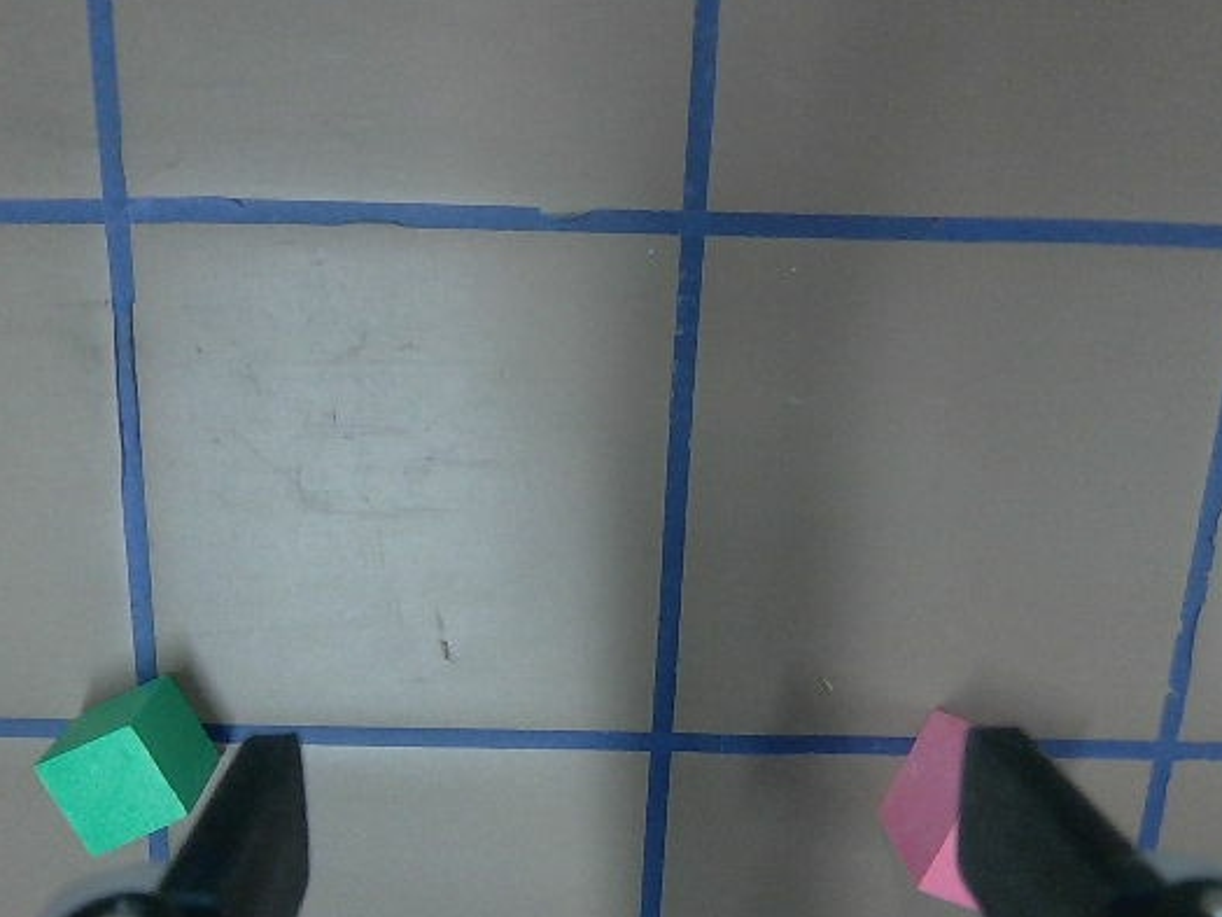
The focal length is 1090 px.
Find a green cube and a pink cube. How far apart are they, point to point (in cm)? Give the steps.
Green cube: at (127, 771), depth ≈ 45.9 cm
Pink cube: at (919, 810), depth ≈ 49.2 cm
Offset in the image plane ≈ 34.6 cm
Depth offset = 49.2 - 45.9 = 3.3 cm
Distance = √(offset in the image plane² + depth offset²) = √(34.6² + 3.3²) = 34.8 cm
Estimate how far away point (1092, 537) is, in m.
0.49
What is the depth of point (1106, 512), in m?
0.49
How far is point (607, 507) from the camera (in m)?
0.49
